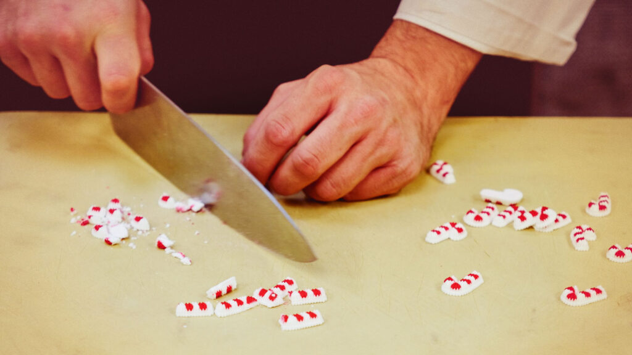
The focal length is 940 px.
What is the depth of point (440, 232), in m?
0.664
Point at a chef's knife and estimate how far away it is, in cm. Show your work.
Position in the image: (207, 172)
Endpoints: (133, 109), (311, 261)
Apparent size = √((311 - 133)² + (261 - 109)²) = 234 px
Real size ≈ 17.1 cm
Distance from the camera = focal length × real size / apparent size = 940 × 17.1 / 234 = 68.7 cm
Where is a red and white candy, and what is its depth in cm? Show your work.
Position in the image: (502, 196)
Endpoints: (480, 195), (522, 197)
Apparent size = √((522 - 480)² + (197 - 195)²) = 42 px
Real size ≈ 3.2 cm
Distance from the camera = focal length × real size / apparent size = 940 × 3.2 / 42 = 71.6 cm
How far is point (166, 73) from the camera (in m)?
0.920
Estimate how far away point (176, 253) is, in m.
0.645
